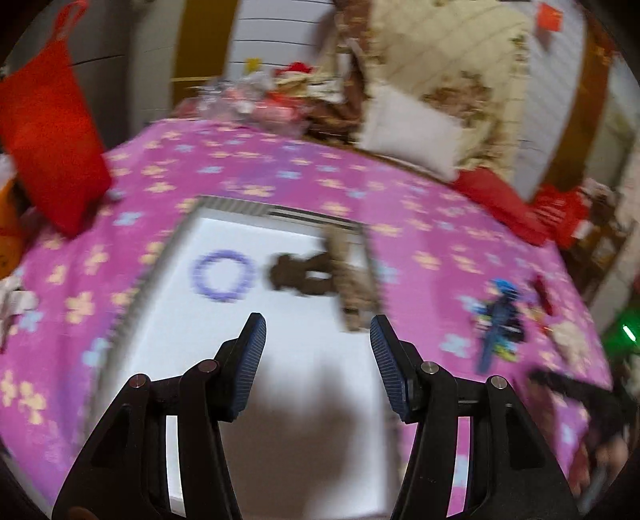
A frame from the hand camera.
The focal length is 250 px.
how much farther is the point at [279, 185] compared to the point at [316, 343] 205 millimetres
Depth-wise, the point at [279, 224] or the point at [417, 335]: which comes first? the point at [417, 335]
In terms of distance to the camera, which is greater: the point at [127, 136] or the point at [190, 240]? the point at [127, 136]
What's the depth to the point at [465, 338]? 258 millimetres
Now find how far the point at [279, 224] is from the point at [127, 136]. 1522 millimetres
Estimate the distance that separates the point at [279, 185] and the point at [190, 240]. 205 millimetres
